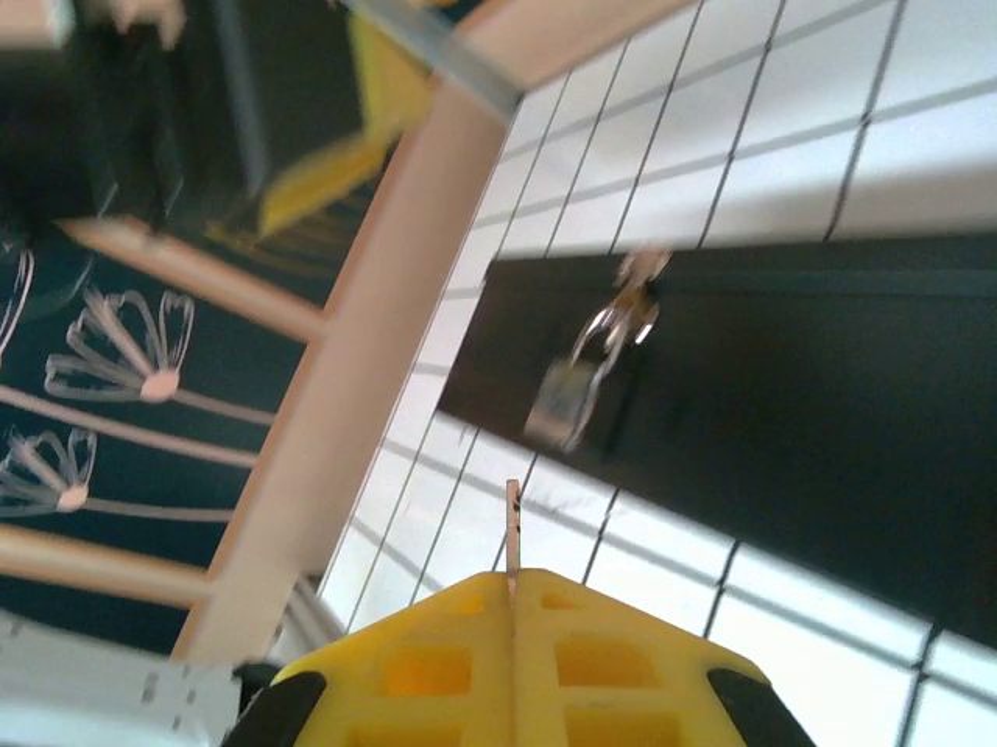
In the image from the wrist camera, what shift lines the gripper up on the hasp near x=630, y=304, in centimeters? No need to be exact. Tell me briefly.
Answer:
It needs 4 centimetres right and 0 centimetres up.
what depth is the hasp near x=630, y=304 at
Give it in centimeters. No need to be exact. Tell me briefly.
Answer:
About 21 centimetres from the camera.
